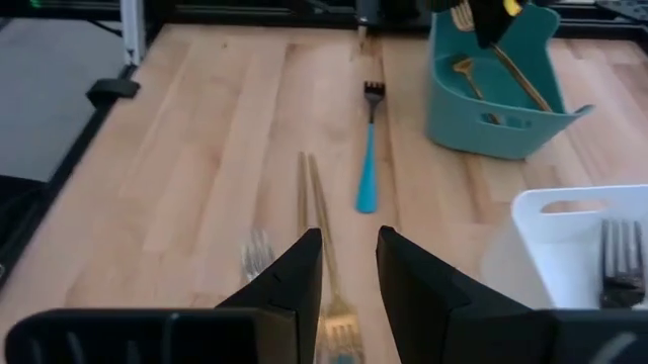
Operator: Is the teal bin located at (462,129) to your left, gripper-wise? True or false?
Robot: false
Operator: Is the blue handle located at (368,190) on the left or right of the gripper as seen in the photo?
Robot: right
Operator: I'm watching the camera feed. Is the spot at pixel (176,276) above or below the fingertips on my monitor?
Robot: below
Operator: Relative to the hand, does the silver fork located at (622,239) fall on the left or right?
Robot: right
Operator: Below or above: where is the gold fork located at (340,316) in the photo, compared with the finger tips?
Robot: below
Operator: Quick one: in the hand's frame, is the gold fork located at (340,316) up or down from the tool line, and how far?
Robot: down 13.2 cm
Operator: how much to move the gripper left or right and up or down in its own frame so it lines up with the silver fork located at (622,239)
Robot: right 22.9 cm, then down 7.7 cm
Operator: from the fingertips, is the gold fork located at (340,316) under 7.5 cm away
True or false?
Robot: false
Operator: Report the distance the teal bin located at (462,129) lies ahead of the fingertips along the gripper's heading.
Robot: about 22.8 cm
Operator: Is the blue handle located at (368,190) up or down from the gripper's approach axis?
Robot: down
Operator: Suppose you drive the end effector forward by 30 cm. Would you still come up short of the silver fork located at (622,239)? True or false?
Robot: false
